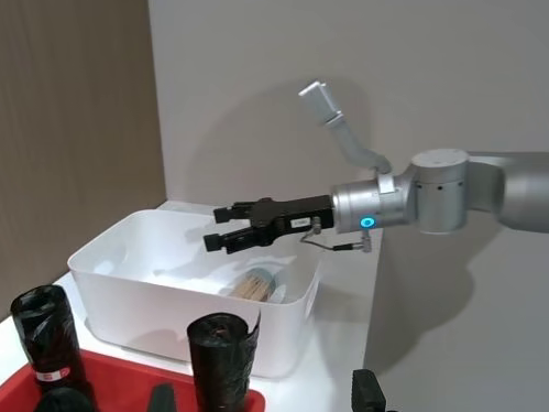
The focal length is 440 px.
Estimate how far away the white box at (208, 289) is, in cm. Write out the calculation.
Real size ≈ 29.9 cm
Opposite edges: (68, 261), (310, 310)
Size in the image = sqrt((310 - 68)^2 + (310 - 261)^2) = 247 px
Distance from the camera = focal length * real size / size in the image = 440 * 29.9 / 247 = 53.3 cm
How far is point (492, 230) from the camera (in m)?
0.831
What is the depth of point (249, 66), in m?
0.825
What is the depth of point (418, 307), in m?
0.950
